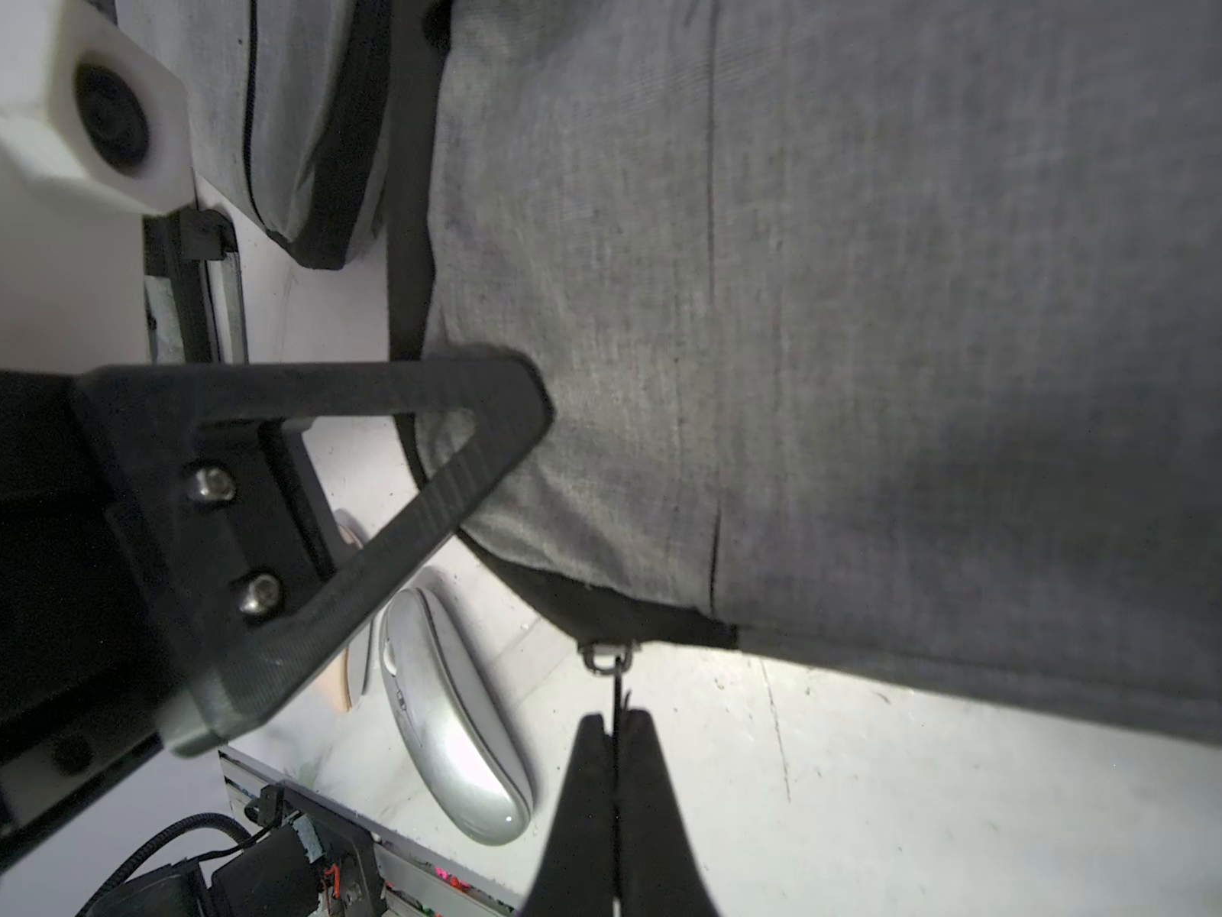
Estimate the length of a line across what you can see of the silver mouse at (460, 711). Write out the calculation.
Physical span ≈ 4.6 cm
Edge pixels: (403, 741), (492, 695)
Span in pixels = √((492 - 403)² + (741 - 695)²) = 100 px
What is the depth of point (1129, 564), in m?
0.07
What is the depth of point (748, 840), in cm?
15.7
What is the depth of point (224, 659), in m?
0.10
